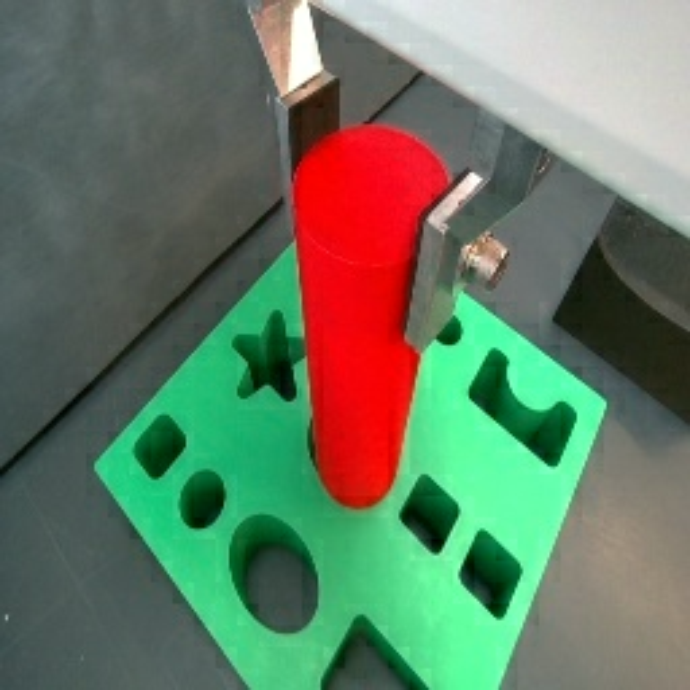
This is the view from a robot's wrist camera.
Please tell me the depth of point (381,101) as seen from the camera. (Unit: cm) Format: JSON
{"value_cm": 49.4}
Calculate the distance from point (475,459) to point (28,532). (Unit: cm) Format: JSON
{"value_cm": 29.9}
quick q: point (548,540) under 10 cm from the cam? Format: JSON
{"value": false}
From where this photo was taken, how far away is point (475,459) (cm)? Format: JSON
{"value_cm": 25.5}
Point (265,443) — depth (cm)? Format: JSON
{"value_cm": 25.9}
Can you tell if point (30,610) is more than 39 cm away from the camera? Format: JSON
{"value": false}
